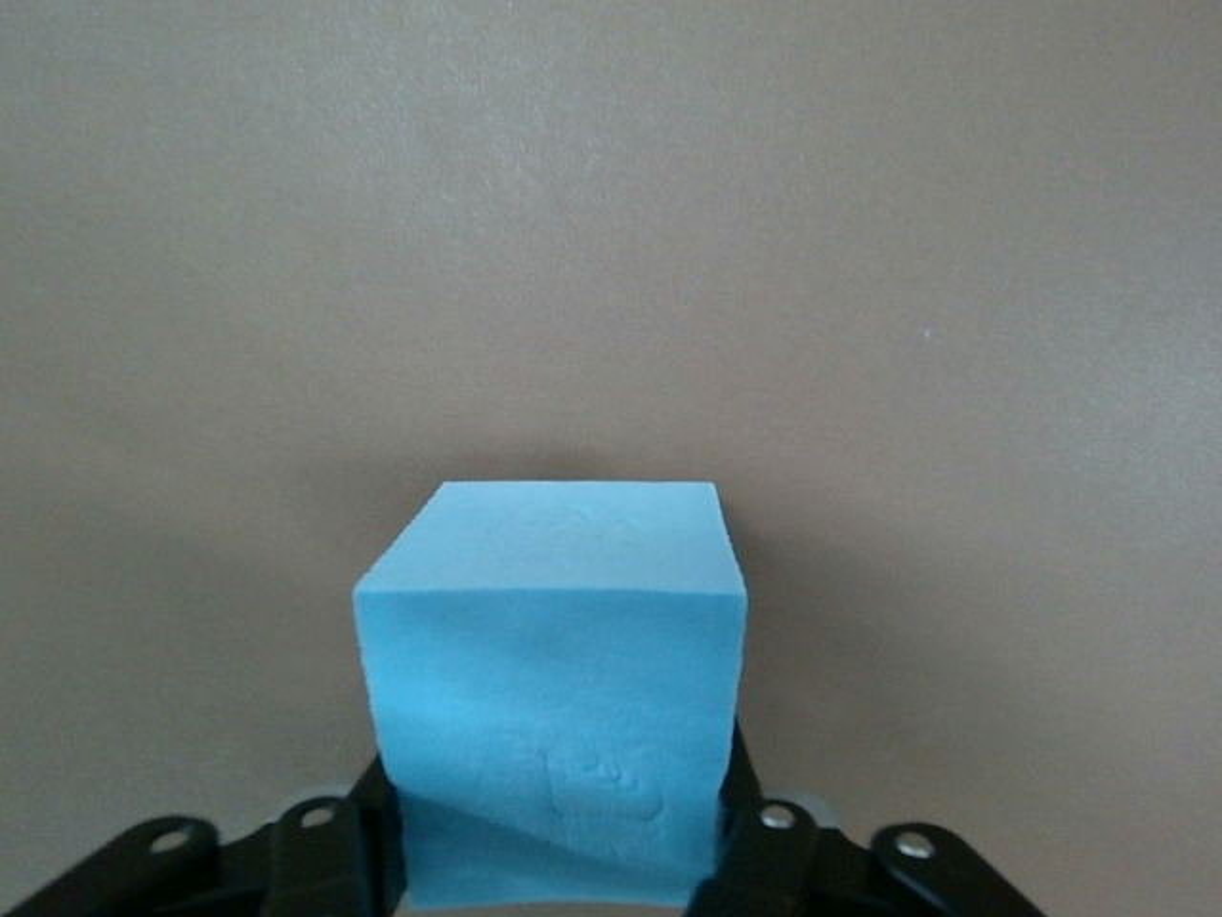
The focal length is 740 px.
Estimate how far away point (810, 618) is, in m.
0.21
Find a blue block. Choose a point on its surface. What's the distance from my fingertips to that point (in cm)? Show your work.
Where the fingertips would meet: pixel (570, 746), depth ~ 16.4 cm
Blue block: pixel (548, 625), depth ~ 11.9 cm
Ahead = object depth - fingertip depth = 11.9 - 16.4 = -4.5 cm
Right of the fingertips ~ -0.1 cm
Down from the fingertips ~ -3.7 cm
Total distance = sqrt(ahead**2 + right**2 + down**2) = sqrt((-4.5)**2 + (-0.1)**2 + (-3.7)**2) = 5.8 cm
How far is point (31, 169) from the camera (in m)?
0.18
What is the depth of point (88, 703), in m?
0.21
